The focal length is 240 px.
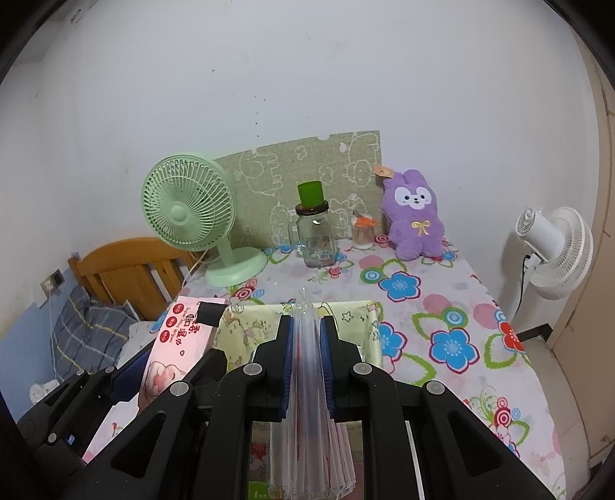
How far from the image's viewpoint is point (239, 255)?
24.66 inches

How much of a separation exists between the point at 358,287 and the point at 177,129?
0.639 metres

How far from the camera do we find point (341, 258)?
1.835 ft

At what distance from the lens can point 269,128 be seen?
0.521 metres

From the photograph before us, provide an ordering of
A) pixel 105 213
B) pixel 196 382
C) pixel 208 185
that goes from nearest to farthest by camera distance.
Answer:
pixel 196 382
pixel 208 185
pixel 105 213

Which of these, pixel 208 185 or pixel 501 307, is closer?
pixel 208 185

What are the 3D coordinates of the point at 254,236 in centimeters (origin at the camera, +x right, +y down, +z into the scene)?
(-15.1, -8.0, 68.2)

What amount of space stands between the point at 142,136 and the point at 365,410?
0.837 m

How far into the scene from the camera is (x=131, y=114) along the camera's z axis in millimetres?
485

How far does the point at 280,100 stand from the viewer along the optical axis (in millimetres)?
481

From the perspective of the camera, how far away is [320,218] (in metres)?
0.489

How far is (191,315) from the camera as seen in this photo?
131 mm

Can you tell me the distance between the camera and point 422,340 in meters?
0.311

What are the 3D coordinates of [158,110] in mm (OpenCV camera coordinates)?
(-437, -451, 489)

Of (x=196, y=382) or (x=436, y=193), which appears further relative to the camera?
(x=436, y=193)

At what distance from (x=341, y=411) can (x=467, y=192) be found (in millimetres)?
699

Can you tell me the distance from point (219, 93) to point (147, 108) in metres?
0.256

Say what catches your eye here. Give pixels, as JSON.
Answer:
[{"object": "clear plastic bag", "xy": [308, 423]}]
